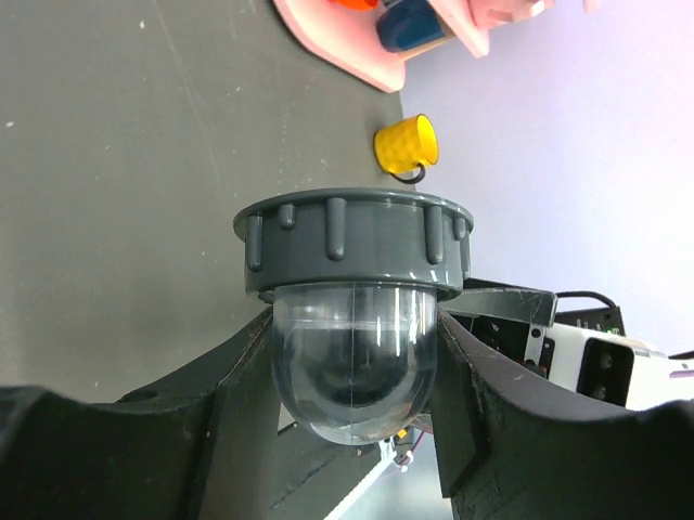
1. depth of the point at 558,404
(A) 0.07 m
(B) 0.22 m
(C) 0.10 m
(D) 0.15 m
A
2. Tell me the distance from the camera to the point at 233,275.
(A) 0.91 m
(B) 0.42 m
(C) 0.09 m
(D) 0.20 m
B
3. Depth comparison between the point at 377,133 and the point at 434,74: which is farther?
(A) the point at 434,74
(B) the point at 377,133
A
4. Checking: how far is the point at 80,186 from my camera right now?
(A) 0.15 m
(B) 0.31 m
B
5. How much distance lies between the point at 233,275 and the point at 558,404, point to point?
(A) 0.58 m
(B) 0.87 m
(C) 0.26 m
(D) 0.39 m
D
